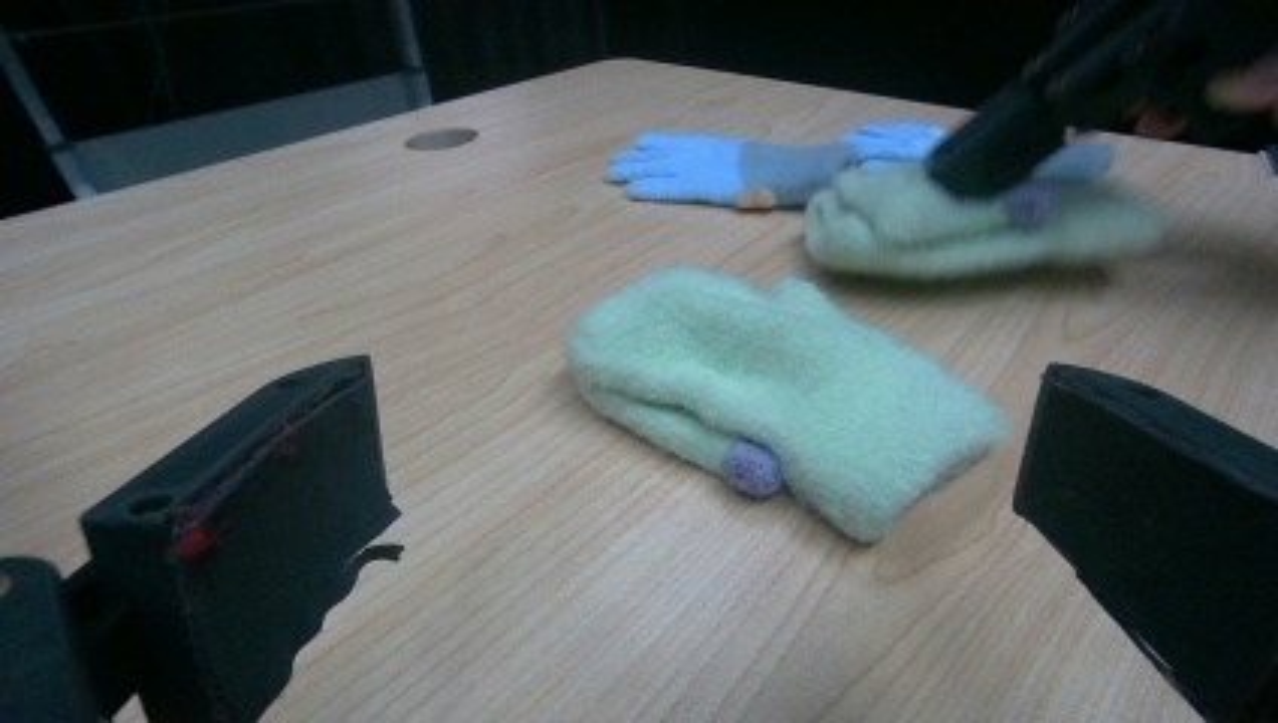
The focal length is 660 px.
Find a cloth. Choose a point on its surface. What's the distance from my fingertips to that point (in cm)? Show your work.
Where the fingertips would meet: pixel (694, 405), depth ≈ 11.4 cm
Cloth: pixel (733, 369), depth ≈ 18.3 cm
Forward = object depth − fingertip depth = 18.3 − 11.4 = 6.9 cm
Right of the fingertips ≈ 1.7 cm
Down from the fingertips ≈ -0.6 cm
Straight-line distance = √(forward² + right² + down²) = √(6.9² + 1.7² + (-0.6)²) = 7.1 cm
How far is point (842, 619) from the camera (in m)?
0.14
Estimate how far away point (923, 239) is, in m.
0.23
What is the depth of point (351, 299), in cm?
27.0
